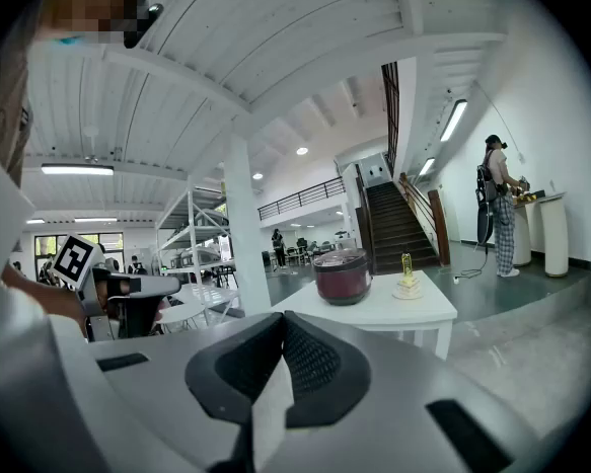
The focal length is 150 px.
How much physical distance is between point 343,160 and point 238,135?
269.55 inches

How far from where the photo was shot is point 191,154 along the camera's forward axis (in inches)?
83.83

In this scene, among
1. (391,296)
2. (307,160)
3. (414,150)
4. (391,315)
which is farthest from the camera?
(307,160)

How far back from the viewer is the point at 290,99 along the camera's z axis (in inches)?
54.52

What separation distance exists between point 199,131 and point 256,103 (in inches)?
37.52

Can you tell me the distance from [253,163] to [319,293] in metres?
8.722

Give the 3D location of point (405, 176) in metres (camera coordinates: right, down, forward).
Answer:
(3.301, -1.771, 3.902)

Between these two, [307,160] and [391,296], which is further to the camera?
[307,160]

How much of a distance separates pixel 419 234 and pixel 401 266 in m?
0.991

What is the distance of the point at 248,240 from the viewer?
1.697 meters

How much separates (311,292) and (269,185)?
8649mm

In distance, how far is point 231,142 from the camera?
1.690 m

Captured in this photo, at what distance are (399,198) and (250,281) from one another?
5113mm

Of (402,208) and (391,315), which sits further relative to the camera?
(402,208)

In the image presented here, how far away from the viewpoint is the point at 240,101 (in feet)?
4.611

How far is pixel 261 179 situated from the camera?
8.595 metres

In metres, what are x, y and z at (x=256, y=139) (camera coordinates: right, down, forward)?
(-1.732, -4.529, 6.289)

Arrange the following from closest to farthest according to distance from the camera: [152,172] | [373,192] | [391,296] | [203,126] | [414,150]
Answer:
[391,296]
[203,126]
[152,172]
[414,150]
[373,192]

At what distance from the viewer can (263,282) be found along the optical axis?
173.8 centimetres

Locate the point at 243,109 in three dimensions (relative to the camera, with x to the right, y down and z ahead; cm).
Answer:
(-58.6, -150.1, 144.7)

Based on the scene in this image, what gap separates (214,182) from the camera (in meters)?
6.688

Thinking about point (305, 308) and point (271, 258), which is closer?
point (305, 308)

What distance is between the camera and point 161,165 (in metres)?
2.076
